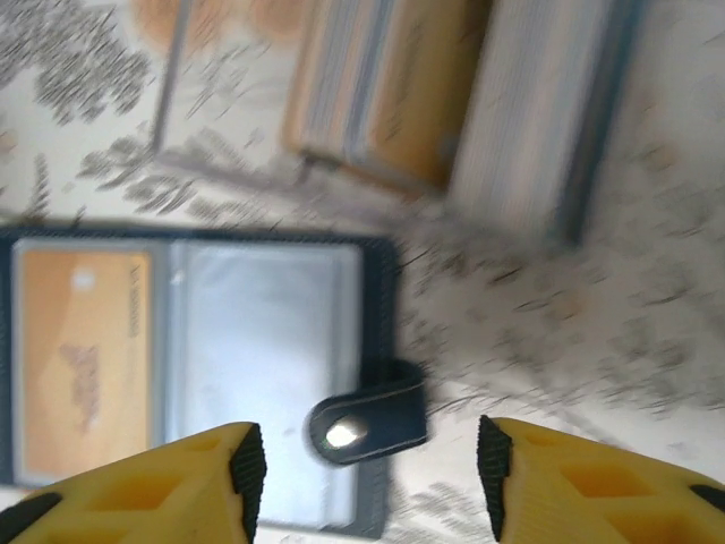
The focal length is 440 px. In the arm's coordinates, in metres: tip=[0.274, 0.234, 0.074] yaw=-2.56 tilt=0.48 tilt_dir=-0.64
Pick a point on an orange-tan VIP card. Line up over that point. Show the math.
Orange-tan VIP card: pixel (82, 300)
Where the gripper would land: (394, 390)
Gap right in the image ≈ -0.114 m
Gap up in the image ≈ 0.028 m
Image right, in the arm's axes = (cos(yaw), sin(yaw)) = (cos(-2.56), sin(-2.56)) = (-0.836, -0.549)
Image up, in the arm's axes = (-sin(yaw), cos(yaw)) = (0.549, -0.836)
Move = gap right · image right + gap up · image up = -0.114 · (-0.836, -0.549) + 0.028 · (0.549, -0.836) = (0.111, 0.039) m
Target = tip + move = (0.274, 0.234) + (0.111, 0.039) = (0.385, 0.273) m
Distance to move = √(0.111² + 0.039²) = 0.118 m
Lined up before the move (within 0.02 m)? 0.118 ≥ 0.02, so no
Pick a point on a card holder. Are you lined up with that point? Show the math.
Card holder: pixel (270, 325)
Where the gripper would land: (394, 390)
Gap right in the image ≈ -0.046 m
Gap up in the image ≈ 0.018 m
Image right, in the arm's axes = (cos(yaw), sin(yaw)) = (cos(-2.56), sin(-2.56)) = (-0.836, -0.549)
Image up, in the arm's axes = (-sin(yaw), cos(yaw)) = (0.549, -0.836)
Move = gap right · image right + gap up · image up = -0.046 · (-0.836, -0.549) + 0.018 · (0.549, -0.836) = (0.048, 0.010) m
Target = tip + move = (0.274, 0.234) + (0.048, 0.010) = (0.322, 0.244) m
Distance to move = √(0.048² + 0.010²) = 0.049 m
Lined up (within 0.02 m)? 0.049 ≥ 0.02, so no
